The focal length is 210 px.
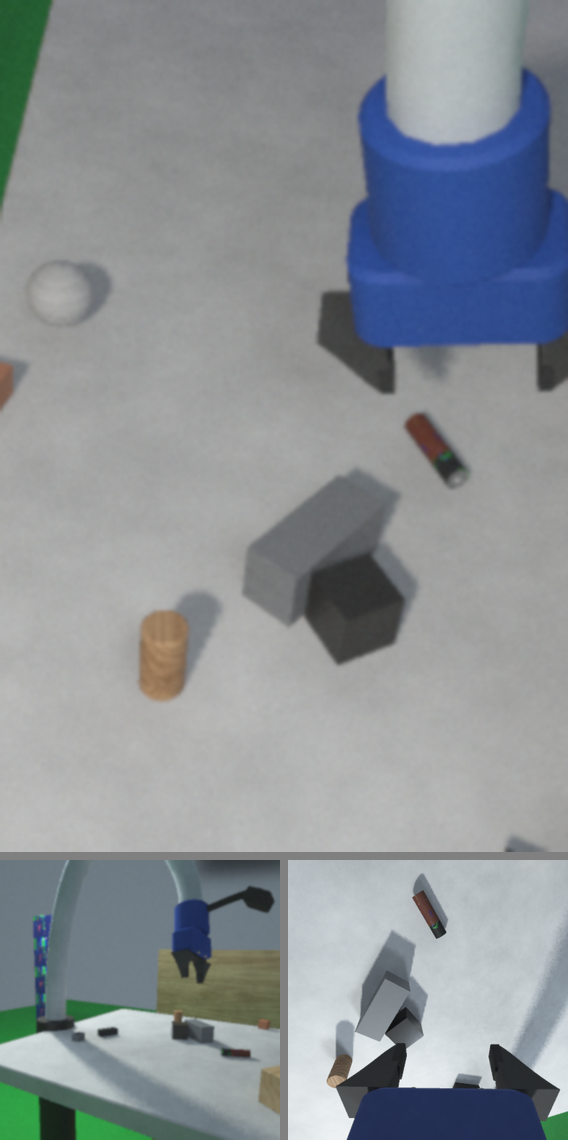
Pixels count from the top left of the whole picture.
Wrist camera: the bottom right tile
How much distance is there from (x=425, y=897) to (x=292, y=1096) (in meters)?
0.312

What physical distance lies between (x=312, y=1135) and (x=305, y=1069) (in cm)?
12.3

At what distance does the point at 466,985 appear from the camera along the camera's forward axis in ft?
0.924

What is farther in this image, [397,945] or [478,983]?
[478,983]

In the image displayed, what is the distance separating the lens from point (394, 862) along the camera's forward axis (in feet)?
0.731

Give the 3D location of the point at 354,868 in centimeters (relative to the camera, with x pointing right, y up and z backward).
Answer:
(-7.2, 13.1, -22.1)

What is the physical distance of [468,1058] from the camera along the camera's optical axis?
32.6cm

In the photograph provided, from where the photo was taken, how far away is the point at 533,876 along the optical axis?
242 mm

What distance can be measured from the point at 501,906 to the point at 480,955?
62 mm

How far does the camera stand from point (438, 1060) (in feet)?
1.051

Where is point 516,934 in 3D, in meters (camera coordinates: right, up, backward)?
(0.113, 0.083, -0.264)

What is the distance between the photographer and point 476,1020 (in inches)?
11.94

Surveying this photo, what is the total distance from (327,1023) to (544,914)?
0.998 feet

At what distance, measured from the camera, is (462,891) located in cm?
23.9

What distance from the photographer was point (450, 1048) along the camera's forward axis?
1.033ft

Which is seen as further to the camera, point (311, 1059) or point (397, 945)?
point (311, 1059)

